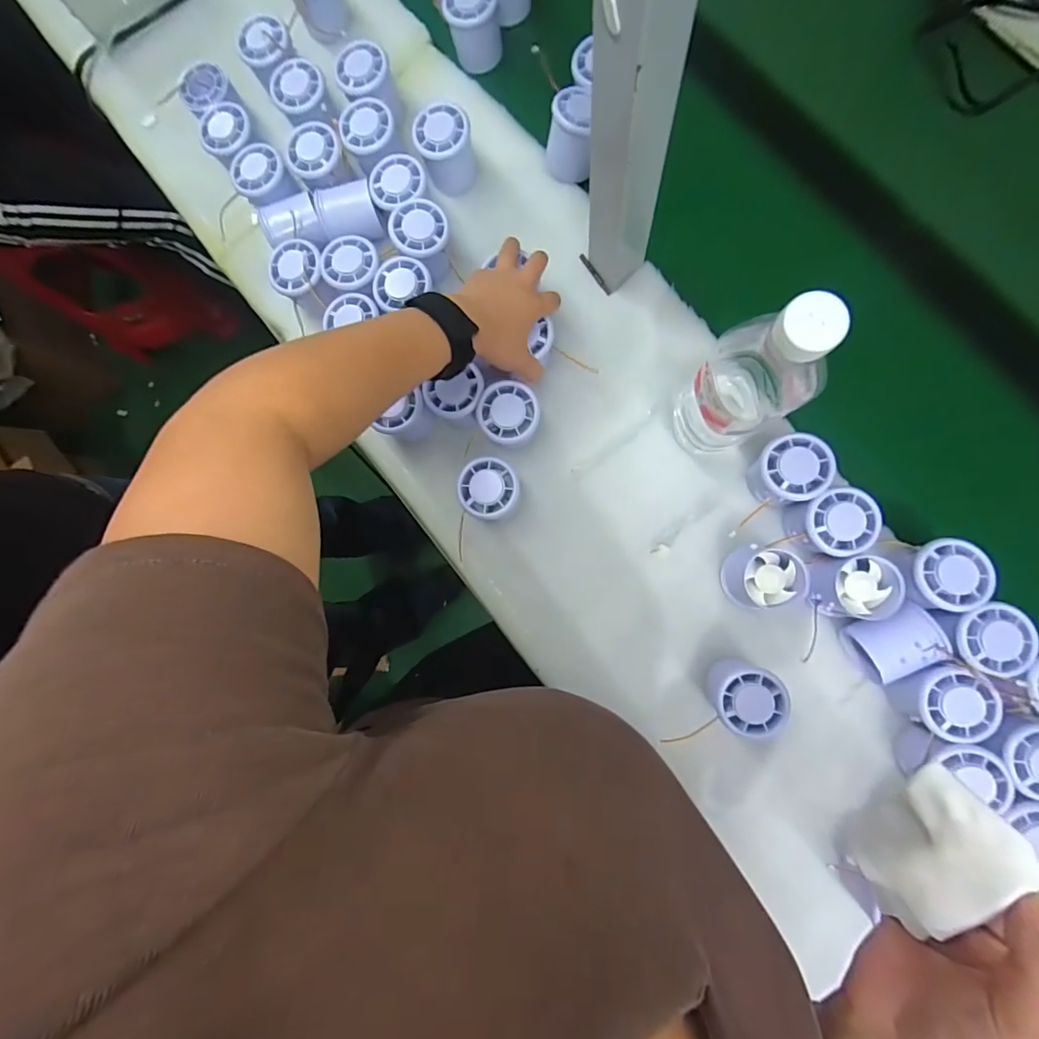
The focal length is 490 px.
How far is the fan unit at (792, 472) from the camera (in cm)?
43.3
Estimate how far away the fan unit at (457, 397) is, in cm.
47.6
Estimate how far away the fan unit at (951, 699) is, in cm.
40.5
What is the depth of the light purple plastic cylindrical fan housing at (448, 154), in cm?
50.4
